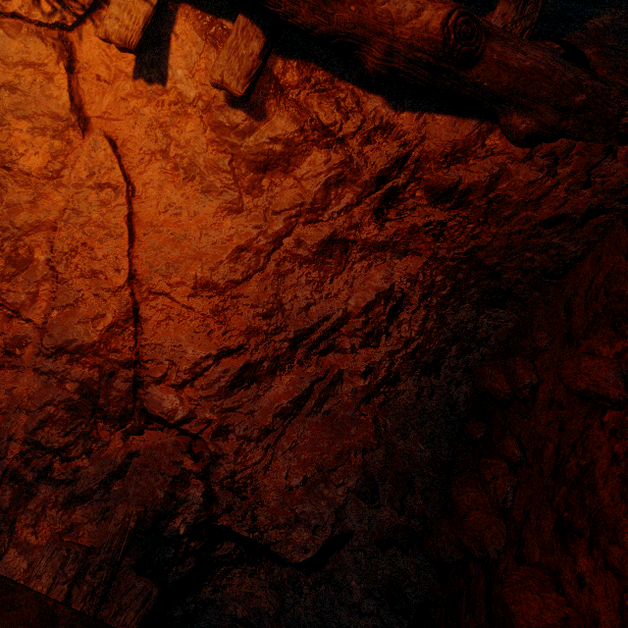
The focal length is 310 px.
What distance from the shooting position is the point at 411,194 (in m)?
2.00

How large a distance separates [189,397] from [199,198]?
133 centimetres

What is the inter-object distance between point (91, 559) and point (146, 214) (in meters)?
2.29

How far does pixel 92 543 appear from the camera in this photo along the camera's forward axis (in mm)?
2033

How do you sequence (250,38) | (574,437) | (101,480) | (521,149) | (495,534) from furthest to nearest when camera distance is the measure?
(101,480) > (250,38) > (521,149) > (495,534) > (574,437)

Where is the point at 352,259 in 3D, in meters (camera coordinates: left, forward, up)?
(-0.27, 2.21, 0.38)

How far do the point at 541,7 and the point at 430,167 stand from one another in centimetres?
105

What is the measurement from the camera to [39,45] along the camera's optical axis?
2076 millimetres

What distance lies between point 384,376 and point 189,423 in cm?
136

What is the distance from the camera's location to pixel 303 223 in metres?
2.17

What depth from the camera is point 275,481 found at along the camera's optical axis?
2092mm

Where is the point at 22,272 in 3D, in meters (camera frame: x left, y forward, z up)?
(1.97, 2.12, 0.28)

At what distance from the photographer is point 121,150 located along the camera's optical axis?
86.0 inches

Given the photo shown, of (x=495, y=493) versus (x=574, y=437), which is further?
(x=495, y=493)

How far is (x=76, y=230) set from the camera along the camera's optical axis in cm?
209

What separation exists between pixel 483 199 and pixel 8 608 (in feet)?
11.1

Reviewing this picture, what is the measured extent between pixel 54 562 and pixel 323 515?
1.59m

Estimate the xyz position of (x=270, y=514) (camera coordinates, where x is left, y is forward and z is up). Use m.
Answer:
(0.29, 2.05, -1.31)

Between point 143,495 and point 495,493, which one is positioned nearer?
point 495,493

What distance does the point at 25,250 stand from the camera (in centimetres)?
211

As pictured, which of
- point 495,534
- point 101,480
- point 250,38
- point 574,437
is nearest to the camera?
point 574,437

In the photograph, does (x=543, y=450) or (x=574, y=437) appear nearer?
(x=574, y=437)

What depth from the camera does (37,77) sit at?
210 centimetres
